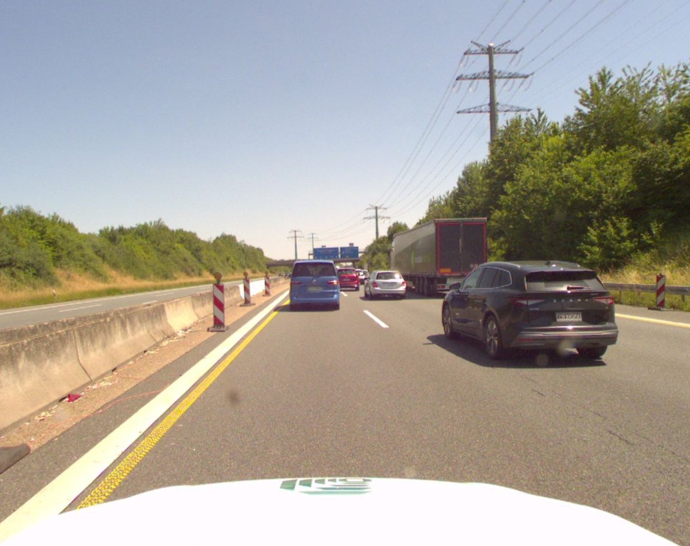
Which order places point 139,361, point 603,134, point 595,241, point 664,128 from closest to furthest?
point 139,361, point 595,241, point 664,128, point 603,134

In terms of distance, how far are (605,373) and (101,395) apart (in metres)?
6.76

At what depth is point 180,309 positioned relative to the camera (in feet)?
49.9

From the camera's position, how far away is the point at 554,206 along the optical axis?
34.8 m

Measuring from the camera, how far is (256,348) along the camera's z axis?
35.4ft

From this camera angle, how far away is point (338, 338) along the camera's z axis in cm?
1241

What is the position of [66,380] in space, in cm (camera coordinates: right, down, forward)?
(-350, 132, 689)

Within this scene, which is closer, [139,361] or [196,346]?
[139,361]

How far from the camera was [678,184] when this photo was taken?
3052 centimetres

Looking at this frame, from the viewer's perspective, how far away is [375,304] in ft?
76.9

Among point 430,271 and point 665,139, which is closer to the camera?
point 430,271

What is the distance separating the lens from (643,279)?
907 inches

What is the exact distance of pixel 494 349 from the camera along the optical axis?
9.25 m

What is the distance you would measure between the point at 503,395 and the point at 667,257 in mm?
24684

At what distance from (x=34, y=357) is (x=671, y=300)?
20535mm

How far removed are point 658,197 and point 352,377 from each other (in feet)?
96.2

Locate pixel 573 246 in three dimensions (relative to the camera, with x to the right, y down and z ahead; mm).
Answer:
(13293, -1523, 33767)

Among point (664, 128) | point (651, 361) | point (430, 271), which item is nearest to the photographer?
point (651, 361)

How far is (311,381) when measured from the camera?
7785 mm

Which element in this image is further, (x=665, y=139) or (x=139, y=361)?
(x=665, y=139)

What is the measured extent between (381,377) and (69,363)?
4.19 m

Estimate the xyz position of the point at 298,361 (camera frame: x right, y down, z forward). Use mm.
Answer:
(-795, 1451, 9369)

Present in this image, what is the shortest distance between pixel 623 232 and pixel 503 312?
24754mm
